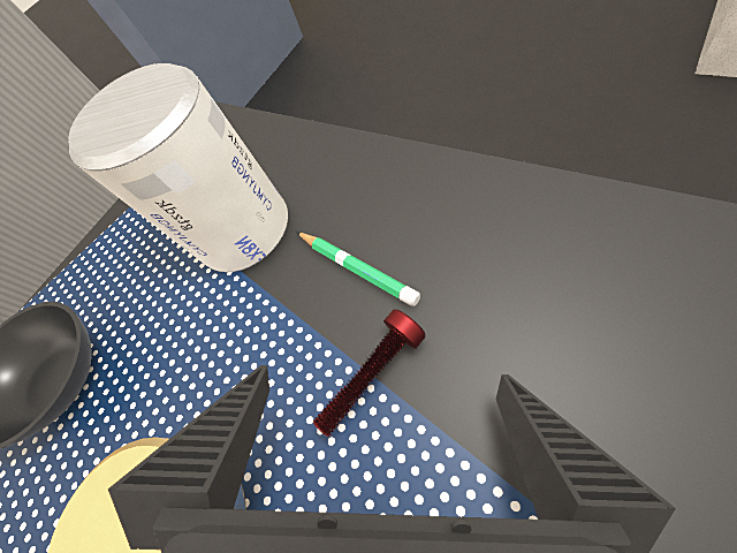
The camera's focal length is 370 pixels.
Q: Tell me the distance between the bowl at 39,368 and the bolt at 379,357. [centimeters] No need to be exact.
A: 25 cm
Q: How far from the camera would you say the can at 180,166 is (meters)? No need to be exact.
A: 0.18 m
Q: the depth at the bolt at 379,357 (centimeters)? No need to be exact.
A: 19 cm
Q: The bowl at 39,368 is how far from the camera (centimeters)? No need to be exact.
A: 26 cm
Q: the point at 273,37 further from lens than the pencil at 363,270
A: yep
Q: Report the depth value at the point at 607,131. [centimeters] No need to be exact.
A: 114 cm
